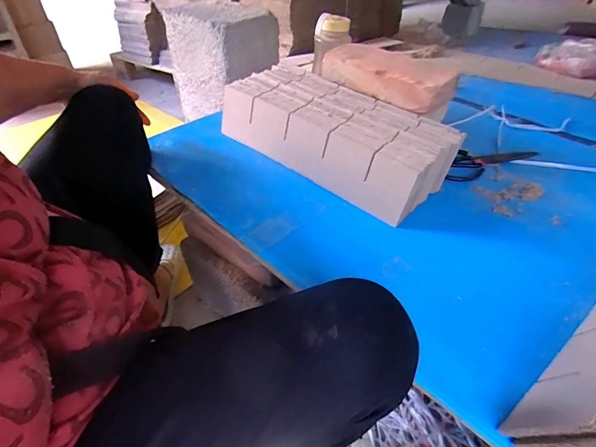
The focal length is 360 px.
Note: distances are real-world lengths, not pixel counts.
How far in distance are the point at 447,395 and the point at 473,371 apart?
0.047 metres

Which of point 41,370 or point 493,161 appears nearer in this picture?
point 41,370

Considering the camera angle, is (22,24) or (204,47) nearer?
(204,47)

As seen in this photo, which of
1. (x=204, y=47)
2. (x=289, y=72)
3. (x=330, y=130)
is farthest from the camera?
(x=204, y=47)

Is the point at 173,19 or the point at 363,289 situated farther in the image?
the point at 173,19

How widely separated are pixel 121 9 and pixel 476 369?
1.968 meters

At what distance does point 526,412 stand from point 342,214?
1.127 feet

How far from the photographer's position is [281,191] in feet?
2.048

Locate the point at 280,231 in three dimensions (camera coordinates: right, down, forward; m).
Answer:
(-0.027, 0.012, 0.544)

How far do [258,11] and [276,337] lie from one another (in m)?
0.853

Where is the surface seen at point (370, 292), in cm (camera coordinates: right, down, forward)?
(5.6, 5.3, 27.1)

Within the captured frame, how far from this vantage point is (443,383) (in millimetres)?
383

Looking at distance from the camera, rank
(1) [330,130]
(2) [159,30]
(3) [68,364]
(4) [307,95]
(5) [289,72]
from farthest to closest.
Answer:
1. (2) [159,30]
2. (5) [289,72]
3. (4) [307,95]
4. (1) [330,130]
5. (3) [68,364]

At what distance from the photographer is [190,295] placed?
846 mm

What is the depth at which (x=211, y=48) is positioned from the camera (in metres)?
0.839

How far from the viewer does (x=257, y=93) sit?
0.692 m

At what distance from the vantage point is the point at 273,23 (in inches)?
34.38

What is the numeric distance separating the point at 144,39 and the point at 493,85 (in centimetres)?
148.5

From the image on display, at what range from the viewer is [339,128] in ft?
1.988

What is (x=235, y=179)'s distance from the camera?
0.643m

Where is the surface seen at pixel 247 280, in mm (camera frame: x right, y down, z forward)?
(-88, 98, 617)

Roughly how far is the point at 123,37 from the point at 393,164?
1714 millimetres

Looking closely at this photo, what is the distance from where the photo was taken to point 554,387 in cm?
34.6
